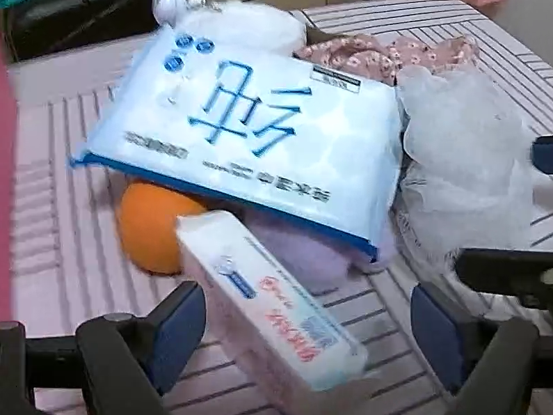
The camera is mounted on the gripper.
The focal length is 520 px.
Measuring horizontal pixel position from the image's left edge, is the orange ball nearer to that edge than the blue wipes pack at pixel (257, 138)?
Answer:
yes
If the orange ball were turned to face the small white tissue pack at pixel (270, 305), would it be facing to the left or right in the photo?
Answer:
right
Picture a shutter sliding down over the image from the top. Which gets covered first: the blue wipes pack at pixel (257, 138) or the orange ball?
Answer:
the blue wipes pack
